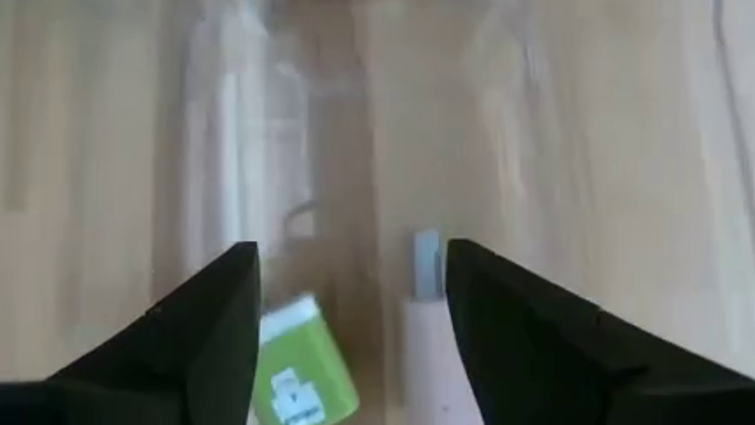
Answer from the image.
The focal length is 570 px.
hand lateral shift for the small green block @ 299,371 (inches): 0.5 left
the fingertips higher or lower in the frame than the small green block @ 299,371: higher
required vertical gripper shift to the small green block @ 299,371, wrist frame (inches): 2.8 down
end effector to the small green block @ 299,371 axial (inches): 2.0
